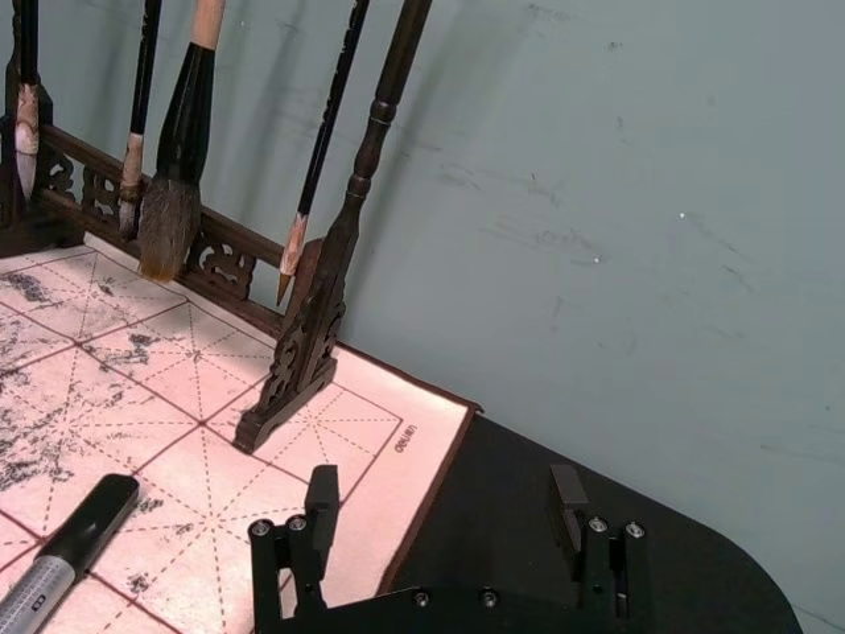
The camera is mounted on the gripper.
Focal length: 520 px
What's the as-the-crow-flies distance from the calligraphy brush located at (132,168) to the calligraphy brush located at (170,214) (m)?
0.049

